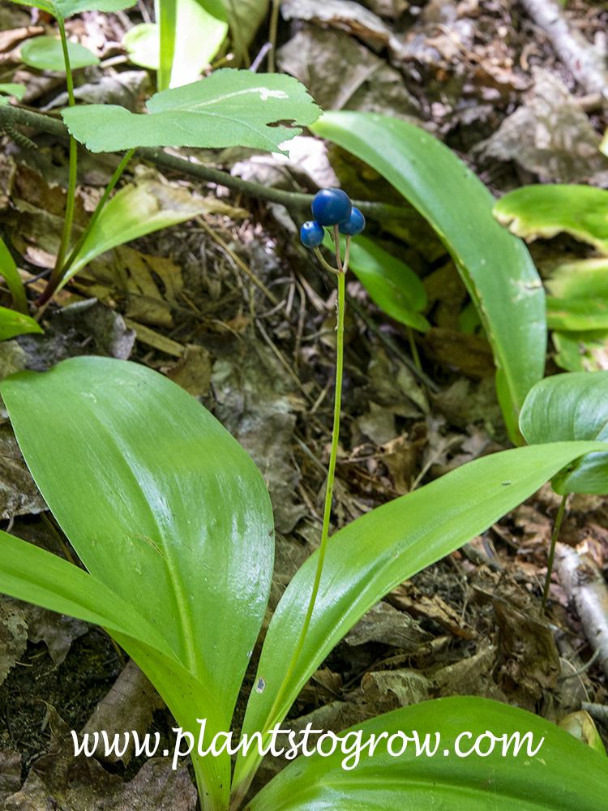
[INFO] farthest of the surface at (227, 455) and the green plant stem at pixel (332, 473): the surface at (227, 455)
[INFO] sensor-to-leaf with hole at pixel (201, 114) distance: 25.5 cm
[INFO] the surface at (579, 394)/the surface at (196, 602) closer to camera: the surface at (196, 602)
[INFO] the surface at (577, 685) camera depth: 35.6 cm
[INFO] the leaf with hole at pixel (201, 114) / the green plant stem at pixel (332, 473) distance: 12.9 cm
